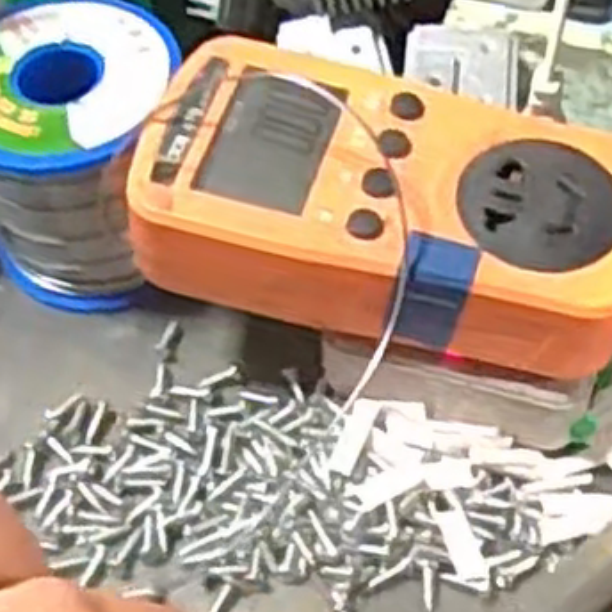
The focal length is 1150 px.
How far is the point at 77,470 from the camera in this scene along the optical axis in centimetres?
32.0

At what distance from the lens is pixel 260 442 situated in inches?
12.65

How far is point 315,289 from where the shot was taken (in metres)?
0.289

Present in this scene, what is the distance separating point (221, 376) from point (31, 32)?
109mm

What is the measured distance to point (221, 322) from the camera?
1.149 ft

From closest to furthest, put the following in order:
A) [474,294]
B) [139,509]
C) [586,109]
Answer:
[474,294] < [139,509] < [586,109]

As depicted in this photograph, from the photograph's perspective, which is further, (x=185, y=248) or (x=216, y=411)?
(x=216, y=411)

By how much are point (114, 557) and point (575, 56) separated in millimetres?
207

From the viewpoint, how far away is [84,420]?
0.330 meters

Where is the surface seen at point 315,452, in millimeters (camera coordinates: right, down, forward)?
(3, 40, 316)

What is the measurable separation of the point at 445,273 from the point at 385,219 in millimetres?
20

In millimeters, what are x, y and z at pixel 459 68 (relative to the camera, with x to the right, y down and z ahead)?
(46, -70, 347)

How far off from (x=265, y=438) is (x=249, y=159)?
78 millimetres

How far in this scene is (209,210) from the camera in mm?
287

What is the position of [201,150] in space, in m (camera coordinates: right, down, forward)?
(-0.026, -0.038, 0.296)

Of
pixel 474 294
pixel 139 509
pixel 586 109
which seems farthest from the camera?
pixel 586 109

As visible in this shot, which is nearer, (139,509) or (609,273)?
(609,273)

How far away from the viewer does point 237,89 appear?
1.010ft

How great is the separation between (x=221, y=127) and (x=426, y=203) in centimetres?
5.7

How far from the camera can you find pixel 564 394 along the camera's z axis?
29.7 cm

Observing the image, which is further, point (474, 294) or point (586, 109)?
point (586, 109)

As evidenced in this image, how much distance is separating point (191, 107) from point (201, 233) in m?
0.038

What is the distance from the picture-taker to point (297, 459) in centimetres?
31.6
